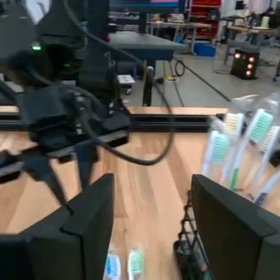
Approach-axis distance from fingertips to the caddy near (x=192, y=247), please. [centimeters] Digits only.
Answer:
13.9
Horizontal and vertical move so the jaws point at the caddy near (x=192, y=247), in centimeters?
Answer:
right 6.4; down 16.8
